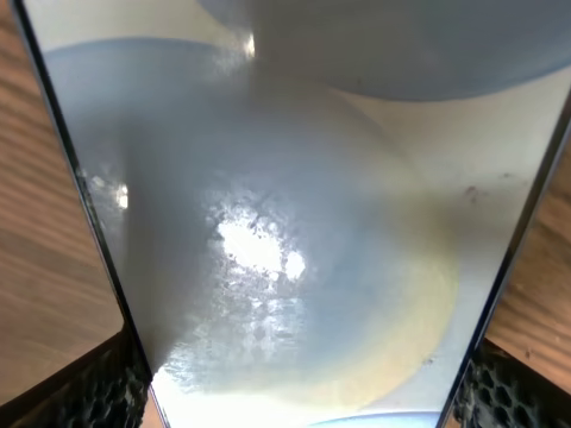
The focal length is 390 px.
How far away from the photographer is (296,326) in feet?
0.252

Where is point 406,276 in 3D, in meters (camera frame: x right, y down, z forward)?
(0.023, 0.012, 0.071)

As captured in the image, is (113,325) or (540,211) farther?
(113,325)

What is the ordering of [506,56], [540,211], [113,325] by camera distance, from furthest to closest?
1. [113,325]
2. [540,211]
3. [506,56]

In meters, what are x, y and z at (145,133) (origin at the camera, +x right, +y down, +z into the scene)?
(-0.022, -0.013, 0.062)

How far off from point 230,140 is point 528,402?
6.7cm

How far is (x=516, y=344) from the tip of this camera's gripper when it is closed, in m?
0.056

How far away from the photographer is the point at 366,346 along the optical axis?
0.079 m

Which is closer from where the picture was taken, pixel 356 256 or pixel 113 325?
pixel 356 256

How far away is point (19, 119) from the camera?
0.256 ft

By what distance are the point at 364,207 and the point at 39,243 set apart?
0.083m

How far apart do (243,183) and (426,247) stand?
0.112 ft

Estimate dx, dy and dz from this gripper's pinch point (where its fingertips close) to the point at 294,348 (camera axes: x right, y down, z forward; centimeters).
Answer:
(-0.3, -0.6, -1.5)

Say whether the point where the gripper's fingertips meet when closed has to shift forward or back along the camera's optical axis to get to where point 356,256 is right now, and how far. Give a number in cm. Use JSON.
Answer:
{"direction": "back", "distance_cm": 2.6}

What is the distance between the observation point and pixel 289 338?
0.078 metres

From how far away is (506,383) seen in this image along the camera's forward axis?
7.1cm

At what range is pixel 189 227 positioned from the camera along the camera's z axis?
69 millimetres

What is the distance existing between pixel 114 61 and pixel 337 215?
41 millimetres

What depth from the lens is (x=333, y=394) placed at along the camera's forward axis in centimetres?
8.5

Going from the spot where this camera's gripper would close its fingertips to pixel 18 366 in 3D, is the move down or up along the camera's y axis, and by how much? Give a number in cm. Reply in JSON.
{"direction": "down", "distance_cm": 2.1}

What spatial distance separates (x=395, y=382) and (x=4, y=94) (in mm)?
97

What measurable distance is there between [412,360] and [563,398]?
0.028 metres

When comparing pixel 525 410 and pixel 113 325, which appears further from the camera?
pixel 113 325

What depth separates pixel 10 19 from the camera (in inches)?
2.60

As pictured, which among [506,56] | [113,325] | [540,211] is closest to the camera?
[506,56]

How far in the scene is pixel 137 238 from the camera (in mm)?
72

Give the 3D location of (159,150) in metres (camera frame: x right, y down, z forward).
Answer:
(-0.020, -0.010, 0.063)
